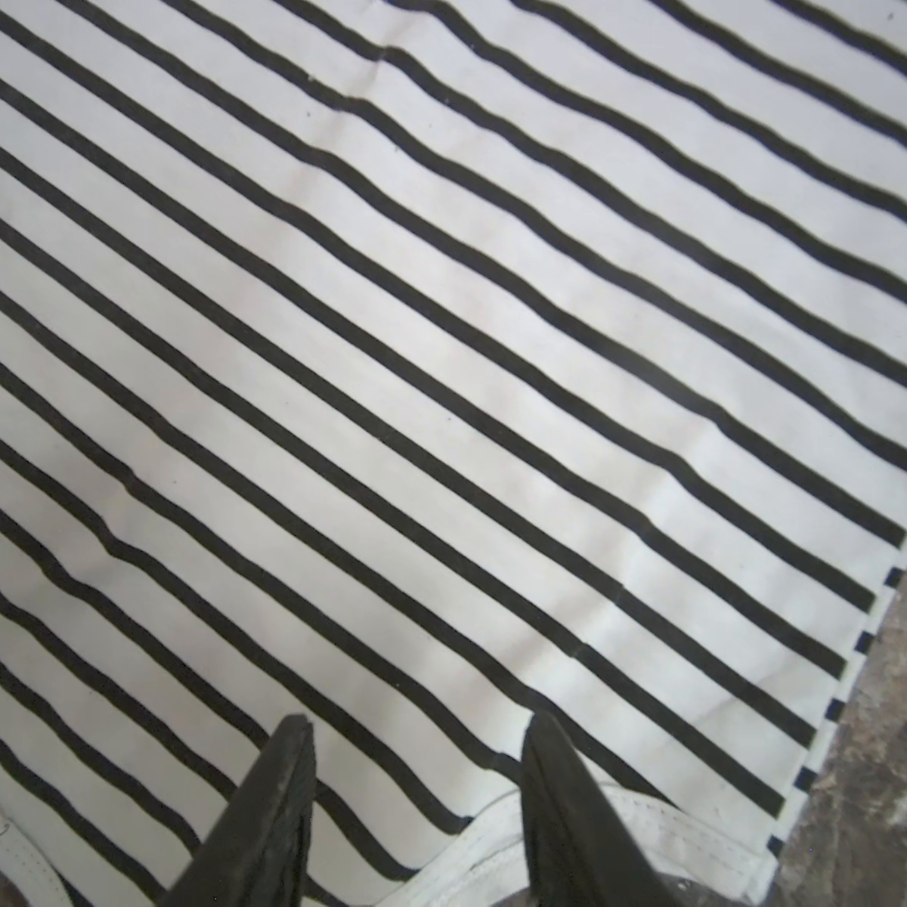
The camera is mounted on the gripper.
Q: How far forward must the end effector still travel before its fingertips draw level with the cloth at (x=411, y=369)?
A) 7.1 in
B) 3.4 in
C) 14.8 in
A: B)
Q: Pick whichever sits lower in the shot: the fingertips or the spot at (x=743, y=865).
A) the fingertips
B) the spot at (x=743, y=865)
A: B)
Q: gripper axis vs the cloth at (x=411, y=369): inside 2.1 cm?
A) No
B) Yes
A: A)
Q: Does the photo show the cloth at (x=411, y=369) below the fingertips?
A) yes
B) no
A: B)
